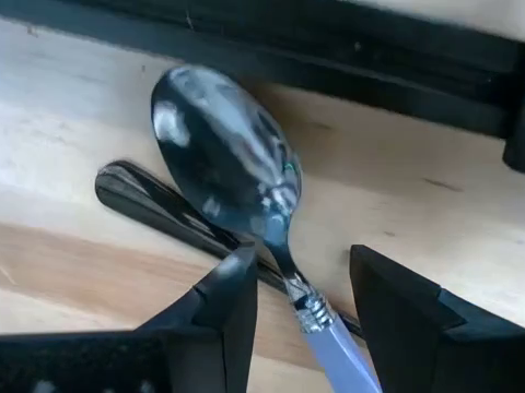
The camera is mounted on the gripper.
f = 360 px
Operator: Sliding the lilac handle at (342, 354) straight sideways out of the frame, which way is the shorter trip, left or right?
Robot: right
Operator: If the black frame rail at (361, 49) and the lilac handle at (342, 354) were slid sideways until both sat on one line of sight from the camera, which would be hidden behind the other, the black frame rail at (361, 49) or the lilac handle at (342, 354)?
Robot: the lilac handle
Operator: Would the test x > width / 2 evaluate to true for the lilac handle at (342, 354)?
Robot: yes
